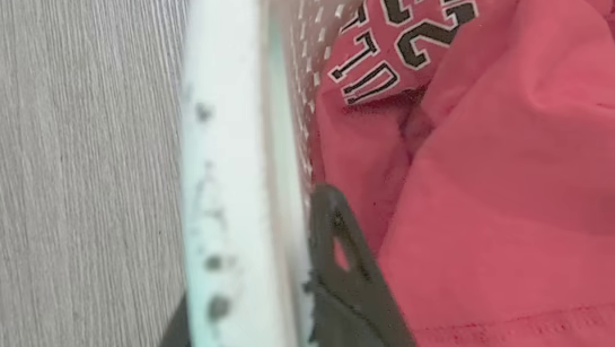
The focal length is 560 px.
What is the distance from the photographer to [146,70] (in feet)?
1.273

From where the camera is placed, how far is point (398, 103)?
0.190 meters

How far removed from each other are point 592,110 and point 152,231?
31.0 cm

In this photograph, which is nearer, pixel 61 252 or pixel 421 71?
pixel 421 71

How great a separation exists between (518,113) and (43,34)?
0.362 meters

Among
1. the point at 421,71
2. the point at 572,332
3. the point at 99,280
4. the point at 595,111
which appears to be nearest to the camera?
the point at 595,111

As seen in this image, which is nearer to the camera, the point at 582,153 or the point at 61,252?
the point at 582,153

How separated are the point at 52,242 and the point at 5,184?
53 millimetres

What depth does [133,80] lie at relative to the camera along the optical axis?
0.387 meters

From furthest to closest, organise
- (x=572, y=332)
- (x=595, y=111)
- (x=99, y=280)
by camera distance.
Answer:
(x=99, y=280) > (x=572, y=332) > (x=595, y=111)

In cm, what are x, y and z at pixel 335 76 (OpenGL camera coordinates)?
(0.9, 3.3, -18.0)

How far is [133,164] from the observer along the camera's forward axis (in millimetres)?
383

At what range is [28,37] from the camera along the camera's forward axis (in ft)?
1.271

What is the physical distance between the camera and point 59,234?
0.378 metres

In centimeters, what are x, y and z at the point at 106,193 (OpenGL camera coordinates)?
(-13.9, -1.3, -38.1)

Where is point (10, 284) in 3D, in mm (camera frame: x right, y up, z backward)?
(-202, -75, -376)

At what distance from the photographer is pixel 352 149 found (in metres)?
0.180

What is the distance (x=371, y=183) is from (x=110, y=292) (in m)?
0.263

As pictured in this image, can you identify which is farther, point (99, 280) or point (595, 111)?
point (99, 280)

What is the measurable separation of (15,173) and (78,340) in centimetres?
12.2

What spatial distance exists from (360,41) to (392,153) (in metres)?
0.038

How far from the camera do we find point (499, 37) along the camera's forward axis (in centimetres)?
15.8

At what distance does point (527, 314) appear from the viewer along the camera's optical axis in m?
0.150
